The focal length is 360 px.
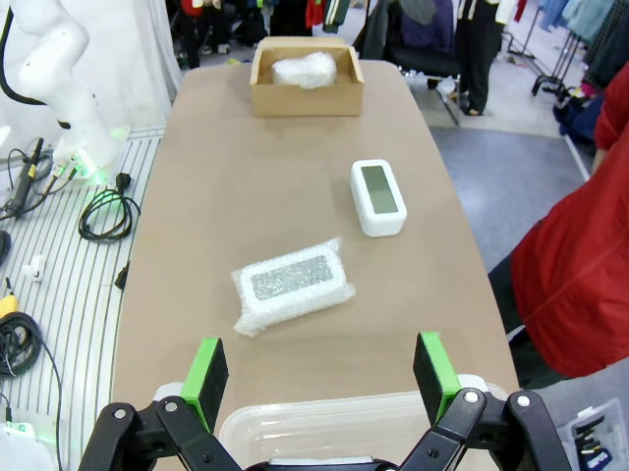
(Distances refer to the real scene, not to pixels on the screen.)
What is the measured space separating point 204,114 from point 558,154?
100.99 inches

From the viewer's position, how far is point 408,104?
2.688ft

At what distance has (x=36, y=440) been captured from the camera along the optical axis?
44.5cm

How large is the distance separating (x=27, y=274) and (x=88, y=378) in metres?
0.288

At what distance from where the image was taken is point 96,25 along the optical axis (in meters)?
1.304

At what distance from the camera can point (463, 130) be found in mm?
2230

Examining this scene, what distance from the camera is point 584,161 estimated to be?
2169mm

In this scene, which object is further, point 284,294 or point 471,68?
point 471,68

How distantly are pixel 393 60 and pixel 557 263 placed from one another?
6.179 ft

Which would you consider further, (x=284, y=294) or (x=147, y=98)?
(x=147, y=98)

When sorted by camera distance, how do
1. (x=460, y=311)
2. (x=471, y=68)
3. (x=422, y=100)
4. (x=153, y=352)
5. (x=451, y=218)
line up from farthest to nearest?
1. (x=422, y=100)
2. (x=471, y=68)
3. (x=451, y=218)
4. (x=460, y=311)
5. (x=153, y=352)

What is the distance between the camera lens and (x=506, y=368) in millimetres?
467

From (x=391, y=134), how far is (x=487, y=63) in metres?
1.940

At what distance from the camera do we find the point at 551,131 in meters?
2.363

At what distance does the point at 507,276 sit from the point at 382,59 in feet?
6.102

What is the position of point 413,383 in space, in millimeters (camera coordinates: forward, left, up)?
(458, -135, -192)

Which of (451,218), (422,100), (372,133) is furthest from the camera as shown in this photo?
(422,100)

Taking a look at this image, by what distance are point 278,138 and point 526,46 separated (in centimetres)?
395.3

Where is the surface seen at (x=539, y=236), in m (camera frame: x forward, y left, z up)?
(0.623, -0.448, 0.014)

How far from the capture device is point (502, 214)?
1.843m

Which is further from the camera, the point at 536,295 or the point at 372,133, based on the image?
the point at 372,133

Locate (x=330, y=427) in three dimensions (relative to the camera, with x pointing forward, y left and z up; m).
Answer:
(0.404, -0.019, -0.227)

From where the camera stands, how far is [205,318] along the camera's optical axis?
50.1 cm
